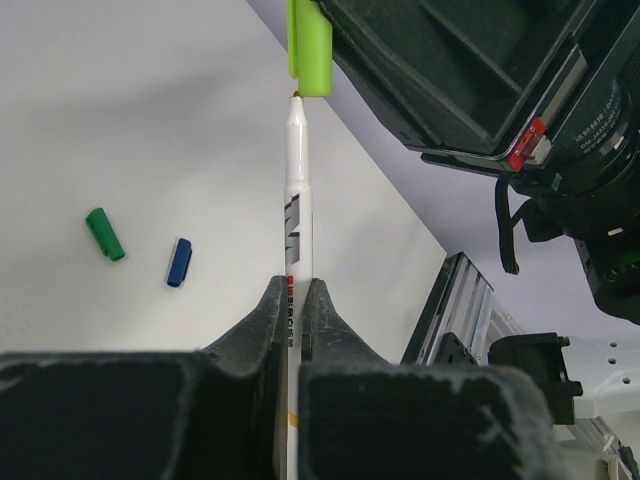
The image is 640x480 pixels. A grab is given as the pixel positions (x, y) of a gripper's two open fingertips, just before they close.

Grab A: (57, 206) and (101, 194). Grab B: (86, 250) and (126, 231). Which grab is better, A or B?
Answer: B

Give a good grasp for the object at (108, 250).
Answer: [[84, 199], [124, 274]]

